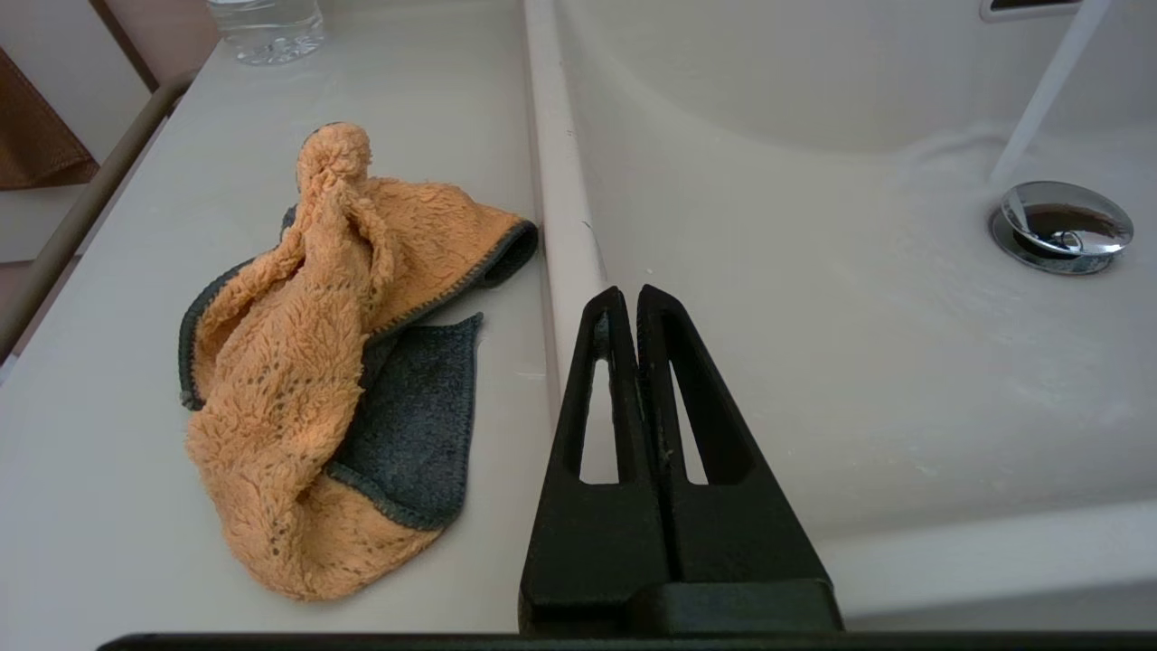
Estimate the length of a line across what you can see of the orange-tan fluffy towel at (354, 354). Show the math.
Actual size ≈ 15.0 cm
Opposite edges: (240, 560), (449, 185)
Size in the image = √((449 - 240)² + (560 - 185)²) = 429 px
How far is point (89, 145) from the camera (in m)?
0.496
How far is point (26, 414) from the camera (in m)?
0.225
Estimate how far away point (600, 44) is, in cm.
34.7
